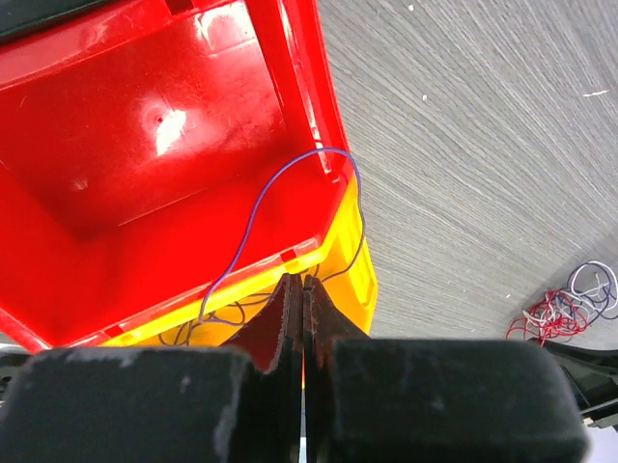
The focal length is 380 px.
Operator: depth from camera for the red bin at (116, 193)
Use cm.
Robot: Its depth is about 21.4 centimetres.
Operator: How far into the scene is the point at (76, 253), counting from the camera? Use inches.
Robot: Its depth is about 8.4 inches.
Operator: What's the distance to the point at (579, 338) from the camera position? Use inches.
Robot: It's 24.3 inches away.
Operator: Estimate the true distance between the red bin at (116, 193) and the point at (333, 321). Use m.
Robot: Estimated: 0.173 metres.
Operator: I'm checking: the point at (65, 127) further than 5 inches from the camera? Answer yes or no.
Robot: yes
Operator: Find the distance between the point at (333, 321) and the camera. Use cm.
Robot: The depth is 9.3 centimetres.
